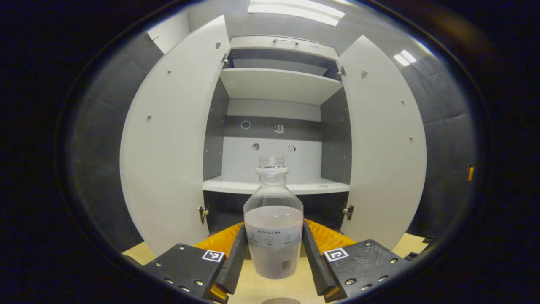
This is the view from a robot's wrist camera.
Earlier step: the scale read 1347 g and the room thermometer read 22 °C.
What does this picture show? A gripper's two dark jaws are on either side of a clear bottle, in front of a cabinet with its doors open.
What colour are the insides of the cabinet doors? They are white.
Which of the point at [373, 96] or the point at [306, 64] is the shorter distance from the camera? The point at [373, 96].
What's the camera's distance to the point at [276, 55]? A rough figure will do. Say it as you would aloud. Forty-eight centimetres.
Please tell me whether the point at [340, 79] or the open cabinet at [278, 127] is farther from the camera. The open cabinet at [278, 127].
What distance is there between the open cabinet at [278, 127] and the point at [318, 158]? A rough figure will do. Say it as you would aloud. Twenty-nine centimetres.
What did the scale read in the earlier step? 1347 g
